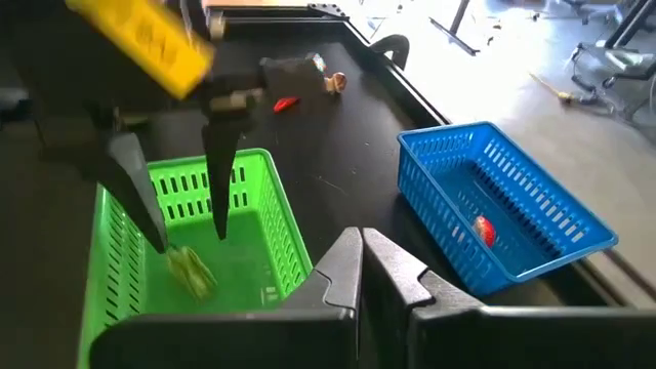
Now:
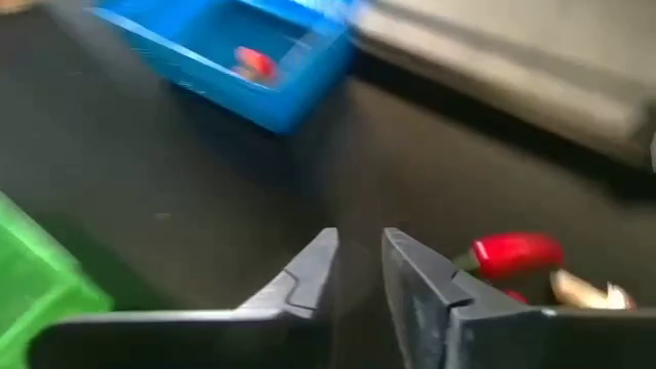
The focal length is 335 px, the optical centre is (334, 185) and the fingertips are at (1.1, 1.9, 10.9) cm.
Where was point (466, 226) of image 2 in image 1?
out of view
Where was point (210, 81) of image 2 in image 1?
[446, 222]
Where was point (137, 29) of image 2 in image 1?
[416, 158]
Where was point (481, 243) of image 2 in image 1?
out of view
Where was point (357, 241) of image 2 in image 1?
out of view
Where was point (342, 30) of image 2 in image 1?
[574, 259]
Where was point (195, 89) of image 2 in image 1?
[422, 215]
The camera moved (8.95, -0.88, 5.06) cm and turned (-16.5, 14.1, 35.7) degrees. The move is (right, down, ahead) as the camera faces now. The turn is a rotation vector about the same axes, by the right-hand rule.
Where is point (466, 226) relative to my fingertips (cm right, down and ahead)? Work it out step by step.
In image 1: out of view, so can't triangulate
Depth ≈ 20.3 cm
Right of the camera = (x - centre x) × depth / focal length = (466 - 334) × 20.3 / 335 = 8.0 cm
Down from the camera = (y - centre y) × depth / focal length = (226 - 185) × 20.3 / 335 = 2.5 cm
Offset = (right, down, depth) - fingertips = (8.0, 2.5, 20.3) - (1.1, 1.9, 10.9) = (6.9, 0.6, 9.4) cm
Between the fingers? no
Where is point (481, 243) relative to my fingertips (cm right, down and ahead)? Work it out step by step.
In image 1: out of view, so can't triangulate
Depth ≈ 18.7 cm
Right of the camera = (x - centre x) × depth / focal length = (481 - 334) × 18.7 / 335 = 8.2 cm
Down from the camera = (y - centre y) × depth / focal length = (243 - 185) × 18.7 / 335 = 3.2 cm
Offset = (right, down, depth) - fingertips = (8.2, 3.2, 18.7) - (1.1, 1.9, 10.9) = (7.1, 1.3, 7.8) cm
Between the fingers? no
